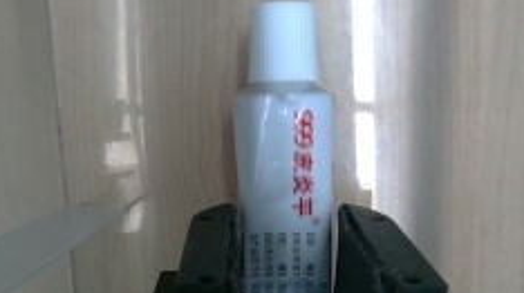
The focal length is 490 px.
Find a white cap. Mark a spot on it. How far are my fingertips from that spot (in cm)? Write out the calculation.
Where the fingertips would meet: at (284, 242), depth ~ 11.2 cm
White cap: at (283, 57), depth ~ 8.6 cm
Forward = object depth - fingertip depth = 8.6 - 11.2 = -2.6 cm
Right of the fingertips ~ -0.2 cm
Down from the fingertips ~ -3.4 cm
Total distance = sqrt(forward**2 + right**2 + down**2) = sqrt((-2.6)**2 + (-0.2)**2 + (-3.4)**2) = 4.3 cm
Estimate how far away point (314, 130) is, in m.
0.086
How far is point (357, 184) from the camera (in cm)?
12.3
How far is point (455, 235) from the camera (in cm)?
12.6
